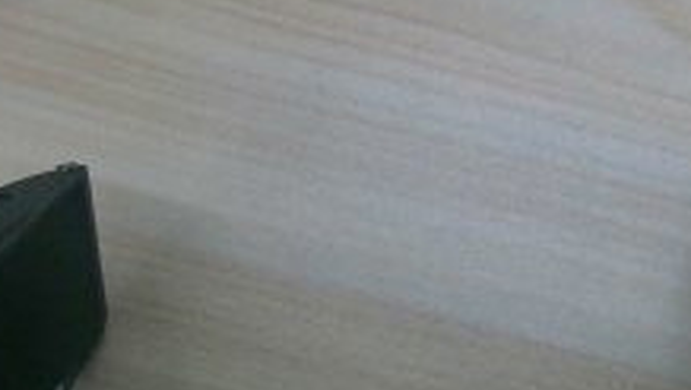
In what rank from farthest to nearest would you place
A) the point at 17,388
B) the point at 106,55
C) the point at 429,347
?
the point at 106,55, the point at 429,347, the point at 17,388

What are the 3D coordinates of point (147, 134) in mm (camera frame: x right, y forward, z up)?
(-31, 110, 10)

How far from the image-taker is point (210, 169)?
0.107 metres

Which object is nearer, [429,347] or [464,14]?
[429,347]

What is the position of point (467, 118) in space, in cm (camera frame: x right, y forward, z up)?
(2.0, 10.9, 1.2)

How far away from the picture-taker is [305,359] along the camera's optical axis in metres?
0.095

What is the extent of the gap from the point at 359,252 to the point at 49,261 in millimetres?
43

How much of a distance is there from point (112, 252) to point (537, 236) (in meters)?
0.062

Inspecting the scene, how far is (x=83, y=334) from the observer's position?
0.084 metres

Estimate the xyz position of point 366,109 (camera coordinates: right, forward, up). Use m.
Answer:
(0.003, 0.110, 0.014)

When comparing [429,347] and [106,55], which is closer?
[429,347]

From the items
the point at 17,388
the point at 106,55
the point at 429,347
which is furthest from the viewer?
the point at 106,55

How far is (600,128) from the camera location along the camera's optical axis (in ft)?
0.353

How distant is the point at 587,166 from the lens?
105 mm

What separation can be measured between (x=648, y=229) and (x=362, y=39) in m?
0.055

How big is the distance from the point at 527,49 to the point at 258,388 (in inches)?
2.71

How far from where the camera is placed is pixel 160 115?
0.112m

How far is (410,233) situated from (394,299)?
0.034 ft

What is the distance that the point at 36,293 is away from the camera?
0.072 meters

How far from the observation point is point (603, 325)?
0.096m

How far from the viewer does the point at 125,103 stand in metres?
0.113

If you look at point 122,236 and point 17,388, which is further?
point 122,236

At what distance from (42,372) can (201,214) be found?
0.036 metres
